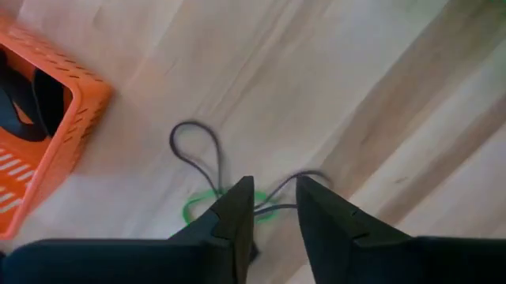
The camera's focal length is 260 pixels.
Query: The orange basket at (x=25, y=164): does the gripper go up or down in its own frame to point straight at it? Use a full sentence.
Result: In the tool frame, the vertical direction toward the orange basket at (x=25, y=164) is down.
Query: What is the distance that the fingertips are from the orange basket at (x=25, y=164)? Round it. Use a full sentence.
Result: From the fingertips, the distance to the orange basket at (x=25, y=164) comes to 8 inches.
